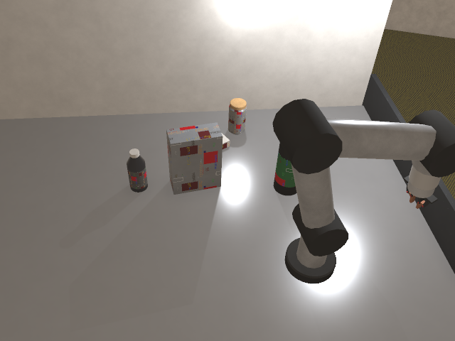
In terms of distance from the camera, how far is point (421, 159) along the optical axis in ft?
3.475

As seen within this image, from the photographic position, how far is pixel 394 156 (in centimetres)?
102.4

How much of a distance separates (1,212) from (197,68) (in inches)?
33.37

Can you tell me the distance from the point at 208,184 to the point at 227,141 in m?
0.223

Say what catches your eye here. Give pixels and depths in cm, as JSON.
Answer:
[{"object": "bottle", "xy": [136, 171], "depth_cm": 144.7}, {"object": "jar", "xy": [237, 116], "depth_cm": 167.6}]

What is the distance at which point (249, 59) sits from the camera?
1755 millimetres

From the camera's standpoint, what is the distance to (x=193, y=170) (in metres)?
1.455

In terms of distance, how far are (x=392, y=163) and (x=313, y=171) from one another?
805 millimetres

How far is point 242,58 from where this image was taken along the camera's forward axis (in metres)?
1.750

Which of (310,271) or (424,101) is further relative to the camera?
(424,101)

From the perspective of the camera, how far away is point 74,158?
5.305ft

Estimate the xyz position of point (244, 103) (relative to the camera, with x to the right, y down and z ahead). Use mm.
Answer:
(61, -244, 1671)

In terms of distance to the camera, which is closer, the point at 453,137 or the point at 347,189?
the point at 453,137

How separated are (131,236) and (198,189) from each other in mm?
275

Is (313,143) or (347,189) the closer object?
(313,143)

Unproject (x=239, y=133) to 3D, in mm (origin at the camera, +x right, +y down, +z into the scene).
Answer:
(44, -140, 1733)

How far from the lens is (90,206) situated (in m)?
1.461

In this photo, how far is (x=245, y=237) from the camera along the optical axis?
1393 mm
